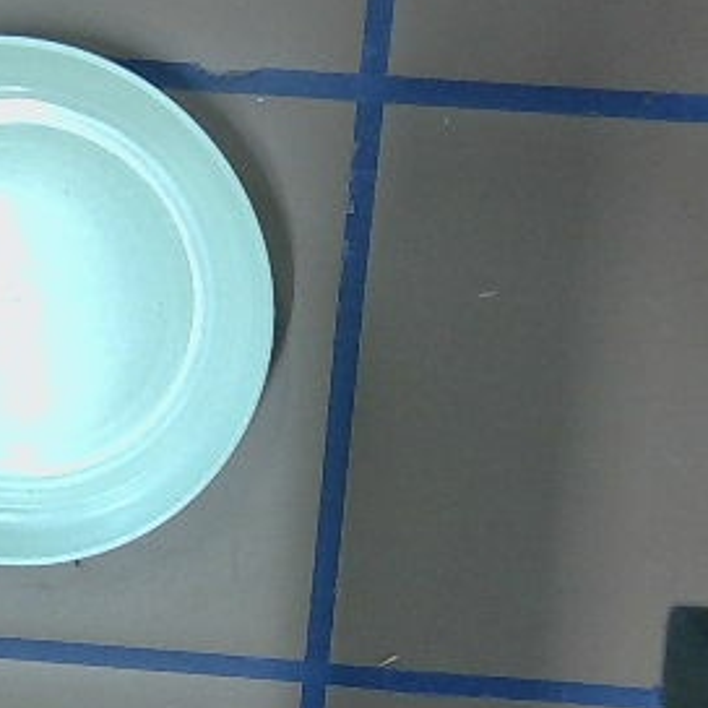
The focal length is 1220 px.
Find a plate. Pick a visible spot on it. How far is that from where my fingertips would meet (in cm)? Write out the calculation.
Where the fingertips would meet: at (294, 636), depth ≈ 15.9 cm
Plate: at (11, 285), depth ≈ 46.0 cm
Forward = object depth - fingertip depth = 46.0 - 15.9 = 30.1 cm
Right of the fingertips ≈ -8.5 cm
Down from the fingertips ≈ -6.0 cm
Distance = sqrt(forward^2 + right^2 + down^2) = sqrt(30.1^2 + (-8.5)^2 + (-6.0)^2) = 31.8 cm
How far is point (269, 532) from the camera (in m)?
0.486
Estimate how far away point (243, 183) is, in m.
0.453
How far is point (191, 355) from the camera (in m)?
0.459
